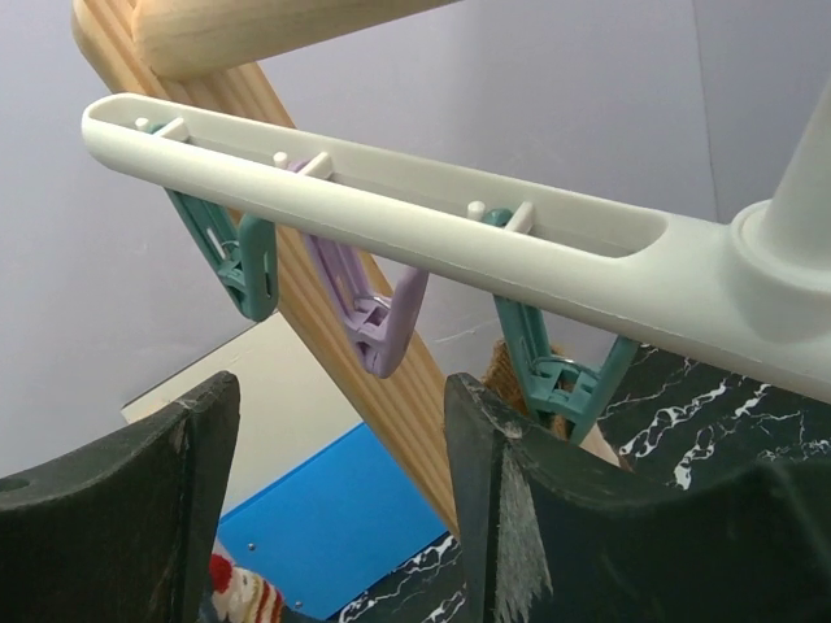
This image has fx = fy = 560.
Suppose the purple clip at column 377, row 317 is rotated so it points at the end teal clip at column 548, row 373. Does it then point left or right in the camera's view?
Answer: right
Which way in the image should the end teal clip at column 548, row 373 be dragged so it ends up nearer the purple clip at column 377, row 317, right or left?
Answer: left
